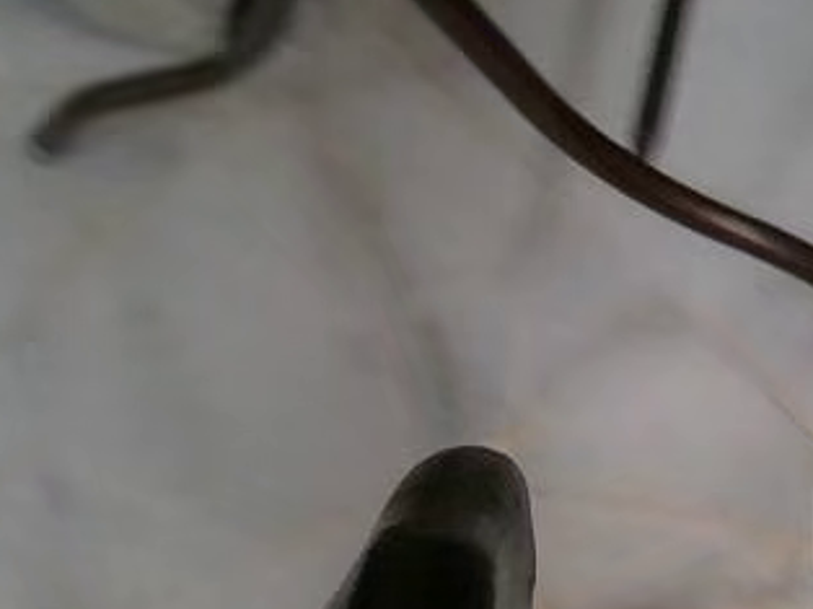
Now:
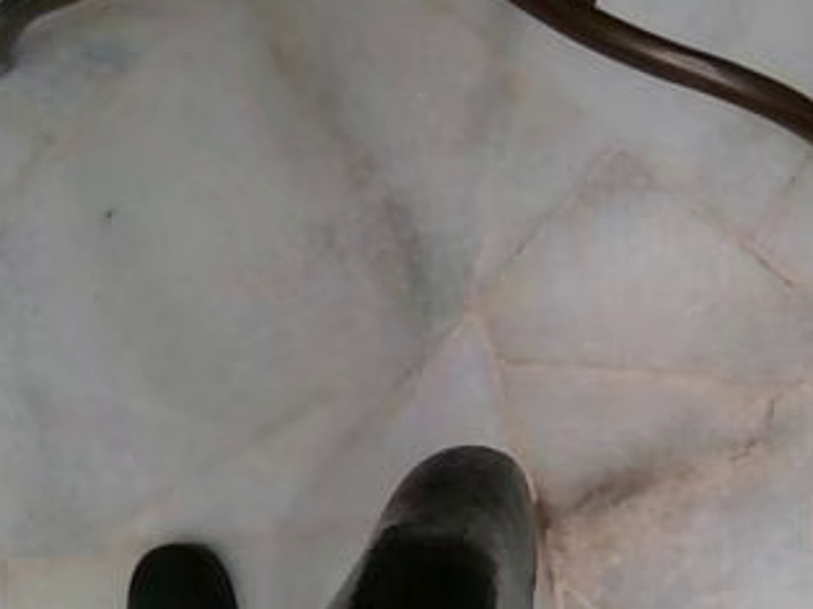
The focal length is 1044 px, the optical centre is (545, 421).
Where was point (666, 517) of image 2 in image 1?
out of view
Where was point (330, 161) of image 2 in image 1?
[370, 277]
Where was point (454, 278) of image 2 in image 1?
[483, 404]
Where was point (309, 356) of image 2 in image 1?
[333, 469]
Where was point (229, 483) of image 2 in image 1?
[240, 590]
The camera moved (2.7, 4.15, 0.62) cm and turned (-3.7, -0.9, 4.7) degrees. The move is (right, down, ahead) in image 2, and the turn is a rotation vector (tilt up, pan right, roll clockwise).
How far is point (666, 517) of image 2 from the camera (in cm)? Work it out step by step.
Same point in image 1: out of view, so can't triangulate
Estimated depth ≈ 65.6 cm
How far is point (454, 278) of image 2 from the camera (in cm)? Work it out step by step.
Same point in image 1: (483, 404)
Lens distortion: small
With the camera's turn undone = (483, 404) rotated by (3.7, 0.9, -4.7) degrees = (495, 341)
Disparity in y = 341 − 278 = 63 px
Pixels from centre = 341 − 421 = -80 px
Depth = (focal length × move down − pixels from centre × move ahead) ÷ disparity = (1044 × 4.15 − (-80) × 0.62) ÷ 63 = (4332.6 − (-49.6)) ÷ 63 = 4382.2 ÷ 63 = 69.6 cm
